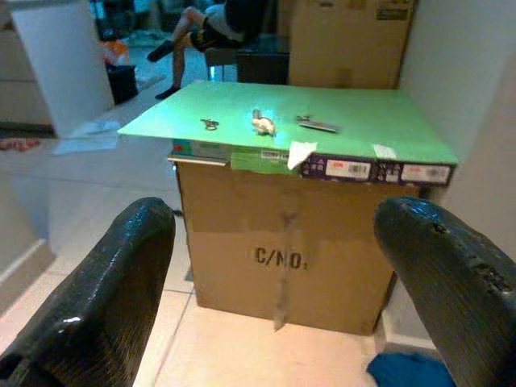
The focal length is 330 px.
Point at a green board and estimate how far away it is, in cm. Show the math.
Position in the image: (339, 121)
Edge pixels: (157, 104), (434, 129)
Size in the image = sqrt((434 - 157)^2 + (129 - 104)^2) = 278 px
Physical size: about 61.9 cm
Depth = focal length * physical size / size in the image = 330 * 61.9 / 278 = 73.5 cm
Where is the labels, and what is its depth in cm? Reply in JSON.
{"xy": [348, 169], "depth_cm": 56.0}
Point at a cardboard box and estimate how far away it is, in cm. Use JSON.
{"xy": [282, 251], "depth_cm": 76.1}
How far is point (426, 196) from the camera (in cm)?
60.8
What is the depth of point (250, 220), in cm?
73.0
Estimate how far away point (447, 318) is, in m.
0.072
